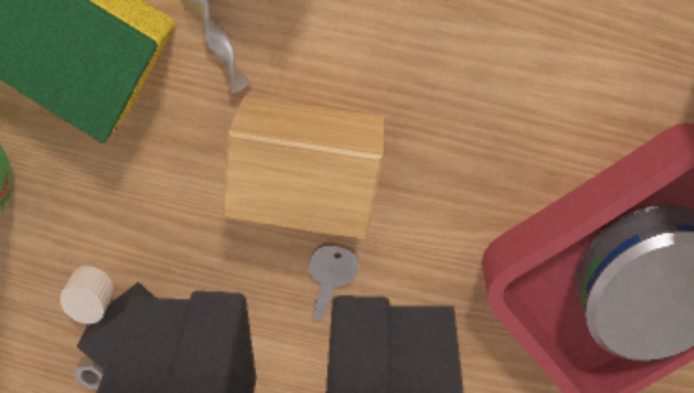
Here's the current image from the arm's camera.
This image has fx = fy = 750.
Q: Which one's nearer, the sponge near (61, 34) or the key near (331, 271)?
A) the key
B) the sponge
A: B) the sponge
Q: Can you tell how far the spot at pixel (160, 134) is from the camera?
A) 1.163 meters
B) 2.058 meters
C) 0.371 meters
D) 0.657 meters
A: C) 0.371 meters
Q: Depth of the spot at pixel (604, 102) from the viewer?
A) 0.249 meters
B) 0.126 meters
C) 0.350 meters
D) 0.177 meters
A: C) 0.350 meters
